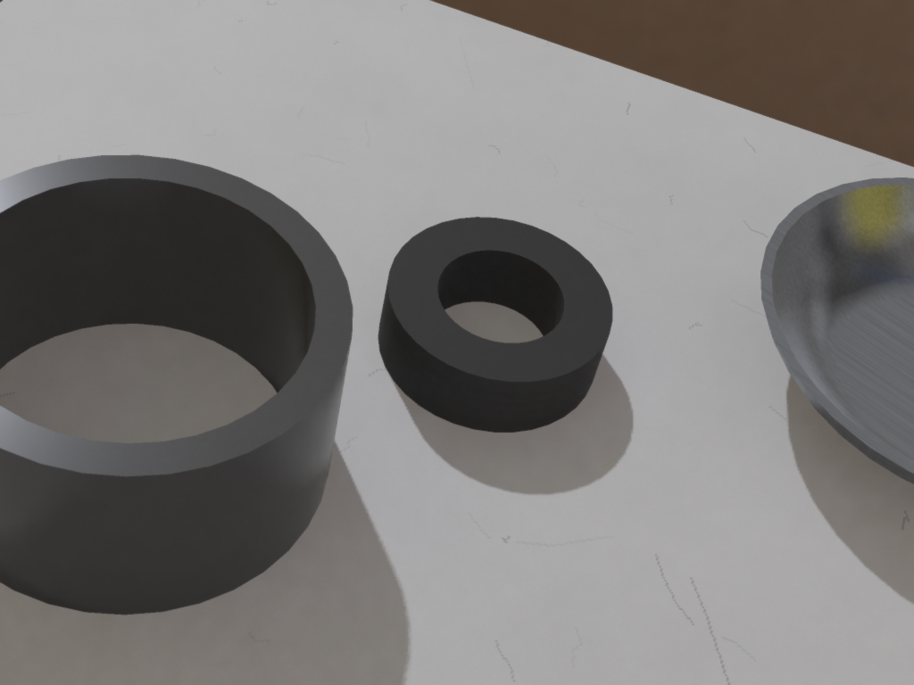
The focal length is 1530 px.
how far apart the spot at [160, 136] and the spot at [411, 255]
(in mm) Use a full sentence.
From the spot at [160, 136] to the spot at [411, 255] it is 91 millimetres.
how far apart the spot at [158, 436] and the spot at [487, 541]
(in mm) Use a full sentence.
From the spot at [158, 436] to the spot at [487, 541] it is 80 millimetres.
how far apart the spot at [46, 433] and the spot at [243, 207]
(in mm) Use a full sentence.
From the spot at [46, 433] to the spot at [243, 207] it is 76 millimetres.
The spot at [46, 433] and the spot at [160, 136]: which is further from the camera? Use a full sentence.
Seen from the camera, of the spot at [46, 433] and the spot at [160, 136] the further one is the spot at [160, 136].
